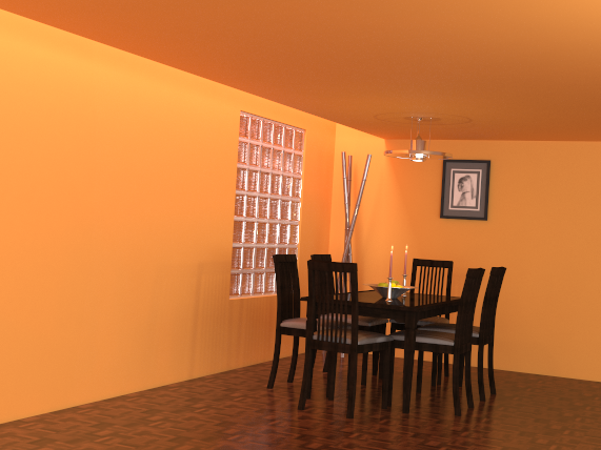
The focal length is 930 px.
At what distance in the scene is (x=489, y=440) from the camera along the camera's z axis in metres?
4.54

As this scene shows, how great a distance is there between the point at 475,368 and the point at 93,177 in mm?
3565

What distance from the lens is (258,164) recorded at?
642 centimetres

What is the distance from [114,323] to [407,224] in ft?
10.2

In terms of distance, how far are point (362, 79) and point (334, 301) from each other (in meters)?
1.29

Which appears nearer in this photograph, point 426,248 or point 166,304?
point 166,304

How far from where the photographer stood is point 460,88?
4.75 meters

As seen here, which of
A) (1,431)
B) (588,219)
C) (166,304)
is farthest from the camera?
(588,219)

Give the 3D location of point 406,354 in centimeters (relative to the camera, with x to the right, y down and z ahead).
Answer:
(57, 70, 506)

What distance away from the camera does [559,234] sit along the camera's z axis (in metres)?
6.90

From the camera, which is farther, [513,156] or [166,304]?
[513,156]

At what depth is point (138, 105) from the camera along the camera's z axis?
503 cm

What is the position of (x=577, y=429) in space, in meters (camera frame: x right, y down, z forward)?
(1.44, 1.07, 4.95)

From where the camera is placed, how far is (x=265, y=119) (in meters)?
6.50

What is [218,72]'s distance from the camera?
4611 millimetres

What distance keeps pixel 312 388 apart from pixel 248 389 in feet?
1.37

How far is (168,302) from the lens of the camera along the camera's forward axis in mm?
5419

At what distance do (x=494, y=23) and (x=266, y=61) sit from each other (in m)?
1.27

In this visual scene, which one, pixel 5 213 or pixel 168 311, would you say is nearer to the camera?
pixel 5 213

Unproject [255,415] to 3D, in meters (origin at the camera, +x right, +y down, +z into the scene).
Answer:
(-0.23, 0.97, 4.73)

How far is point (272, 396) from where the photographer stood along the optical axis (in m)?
5.29

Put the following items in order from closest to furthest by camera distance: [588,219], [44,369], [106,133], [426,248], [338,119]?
[44,369] → [106,133] → [338,119] → [588,219] → [426,248]

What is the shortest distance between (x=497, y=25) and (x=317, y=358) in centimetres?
412
